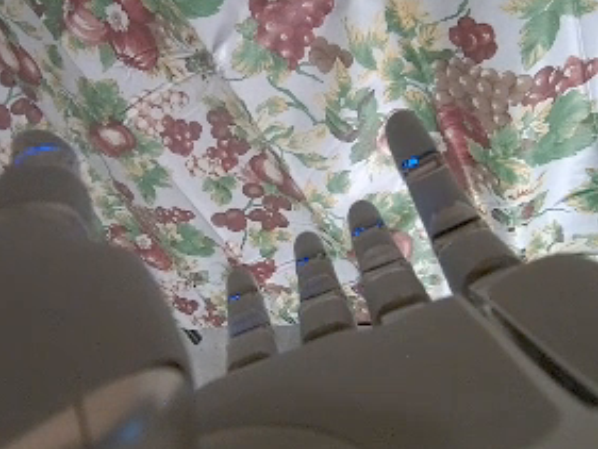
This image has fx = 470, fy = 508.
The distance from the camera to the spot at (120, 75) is 62.3 centimetres.
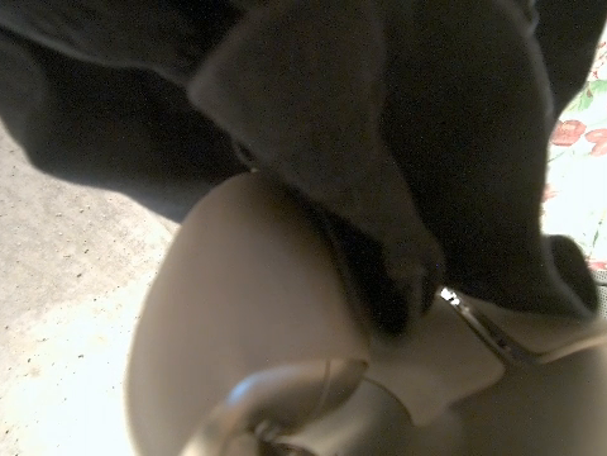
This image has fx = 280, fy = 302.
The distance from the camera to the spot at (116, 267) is 79.7 centimetres.
